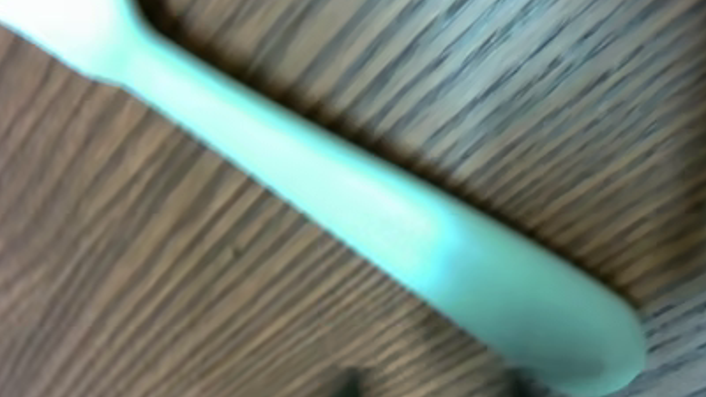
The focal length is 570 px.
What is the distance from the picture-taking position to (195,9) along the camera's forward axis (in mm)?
109

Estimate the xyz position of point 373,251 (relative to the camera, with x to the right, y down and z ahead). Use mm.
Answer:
(4, 9, 101)

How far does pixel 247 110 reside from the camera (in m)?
0.10

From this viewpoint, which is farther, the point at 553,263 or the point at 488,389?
the point at 488,389

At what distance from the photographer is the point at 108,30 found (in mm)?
108

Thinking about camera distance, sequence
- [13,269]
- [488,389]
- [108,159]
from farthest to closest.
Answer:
[13,269] → [108,159] → [488,389]

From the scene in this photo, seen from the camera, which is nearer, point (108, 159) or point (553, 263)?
point (553, 263)

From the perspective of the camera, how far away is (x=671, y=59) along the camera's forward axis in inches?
3.04

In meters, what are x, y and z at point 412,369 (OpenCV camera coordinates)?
(0.013, 0.036, 0.119)

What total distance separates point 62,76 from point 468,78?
0.293 feet

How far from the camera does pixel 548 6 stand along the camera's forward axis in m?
0.08

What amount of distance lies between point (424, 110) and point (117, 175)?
75mm

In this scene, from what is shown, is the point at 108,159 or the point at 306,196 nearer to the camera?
the point at 306,196

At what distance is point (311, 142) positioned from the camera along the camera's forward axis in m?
0.10

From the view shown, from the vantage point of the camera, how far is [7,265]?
0.16 metres

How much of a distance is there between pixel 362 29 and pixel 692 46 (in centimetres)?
5.1

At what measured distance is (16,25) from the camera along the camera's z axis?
0.396 feet

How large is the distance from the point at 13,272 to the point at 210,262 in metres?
0.07

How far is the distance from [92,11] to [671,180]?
104 millimetres

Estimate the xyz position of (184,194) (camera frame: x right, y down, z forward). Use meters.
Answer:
(-0.035, -0.001, 0.128)

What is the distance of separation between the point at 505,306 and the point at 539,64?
0.04 m

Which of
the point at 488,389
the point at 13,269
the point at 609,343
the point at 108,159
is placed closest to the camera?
the point at 609,343

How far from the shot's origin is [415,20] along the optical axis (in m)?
0.09
